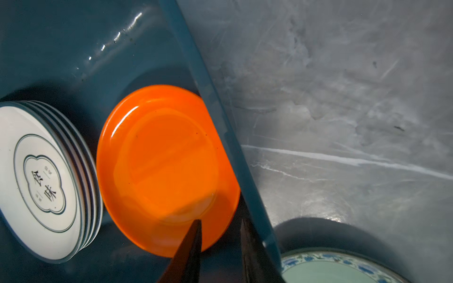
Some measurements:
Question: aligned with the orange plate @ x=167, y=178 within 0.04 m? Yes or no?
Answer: no

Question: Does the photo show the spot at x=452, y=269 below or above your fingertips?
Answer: below

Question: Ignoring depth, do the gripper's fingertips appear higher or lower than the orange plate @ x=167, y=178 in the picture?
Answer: lower

